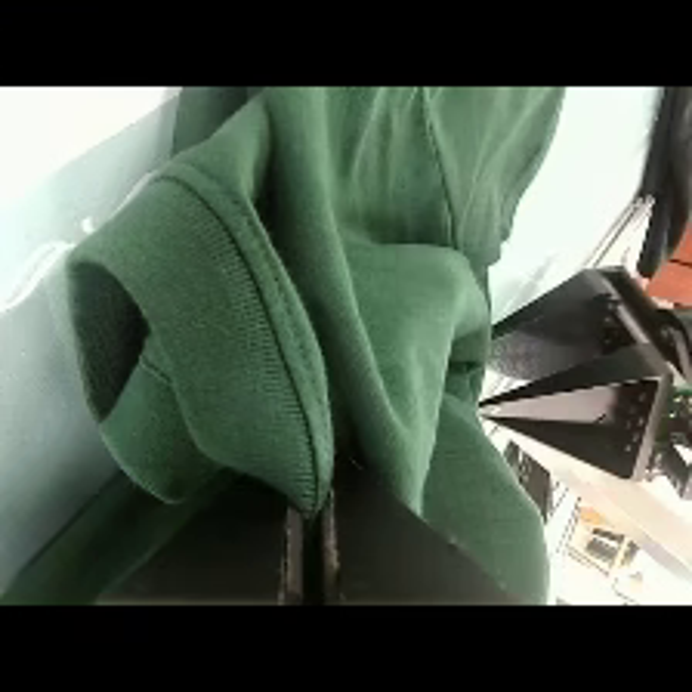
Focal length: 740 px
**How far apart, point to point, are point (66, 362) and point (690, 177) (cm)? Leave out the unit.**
59.9

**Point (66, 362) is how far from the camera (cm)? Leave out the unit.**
19.3

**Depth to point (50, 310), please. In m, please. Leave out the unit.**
0.183

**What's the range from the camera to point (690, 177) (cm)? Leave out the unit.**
63.0

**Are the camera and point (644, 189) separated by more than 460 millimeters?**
yes

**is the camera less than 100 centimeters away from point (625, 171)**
yes

